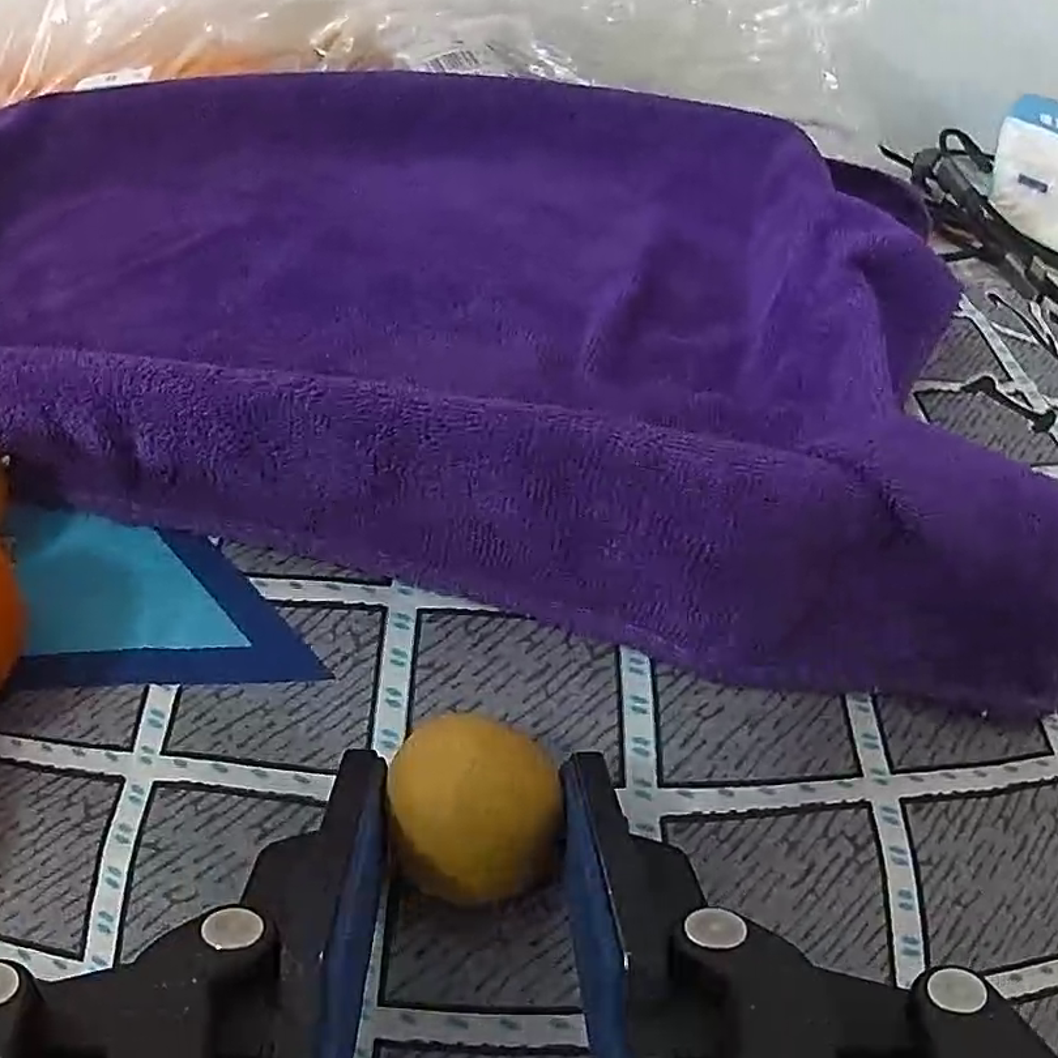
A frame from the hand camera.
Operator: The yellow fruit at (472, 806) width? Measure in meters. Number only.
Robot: 0.023
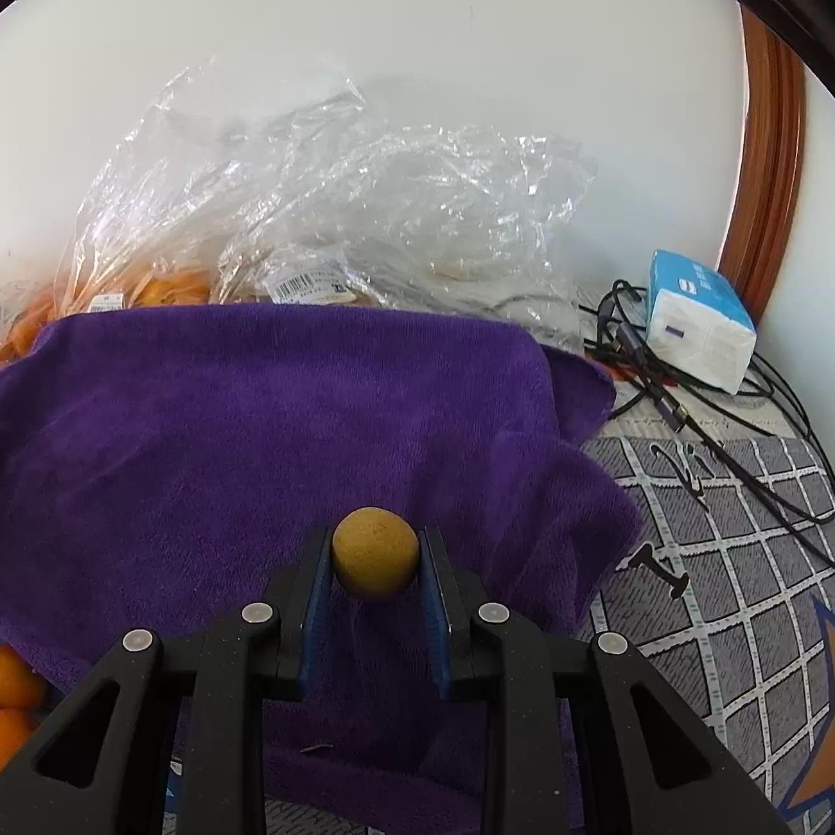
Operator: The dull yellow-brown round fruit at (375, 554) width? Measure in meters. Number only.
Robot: 0.024
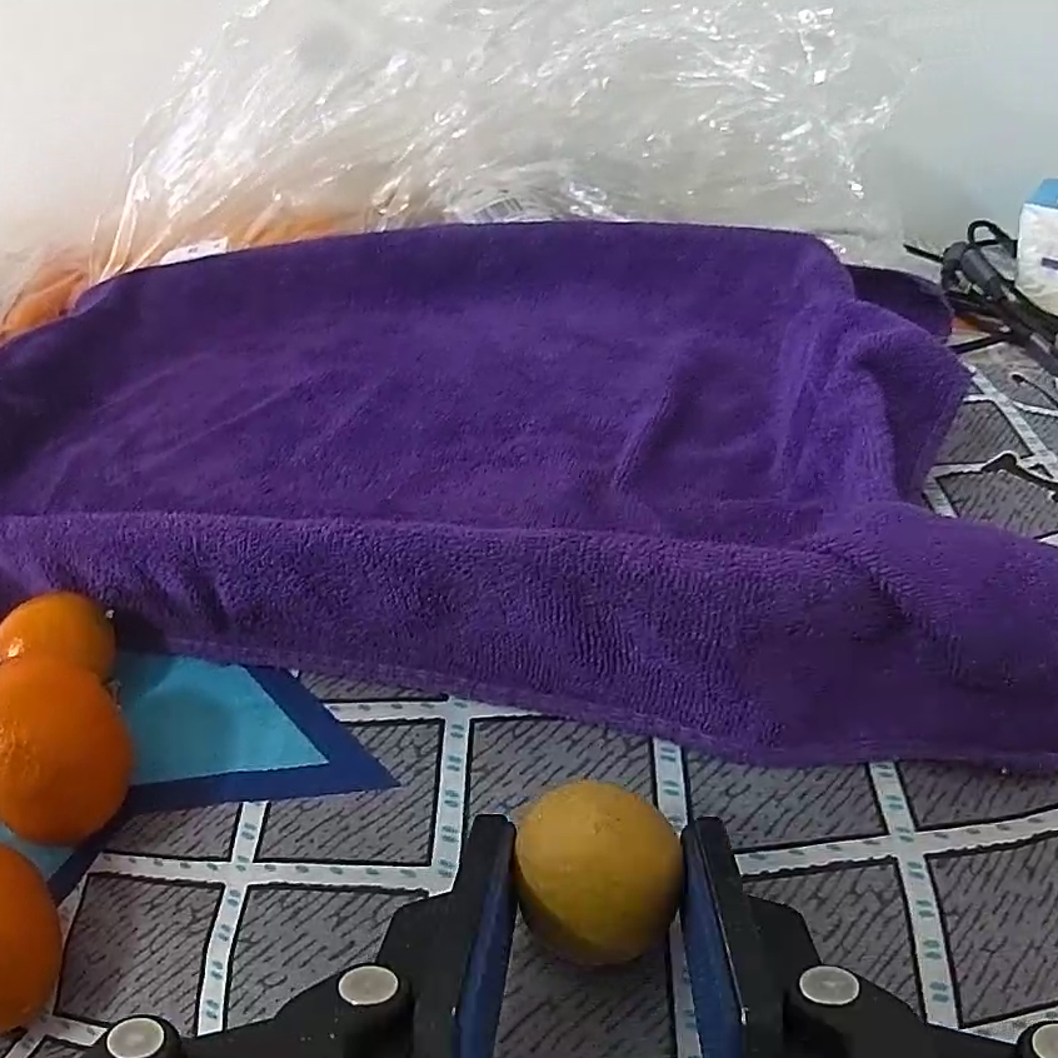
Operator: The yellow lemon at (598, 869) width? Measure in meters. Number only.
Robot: 0.023
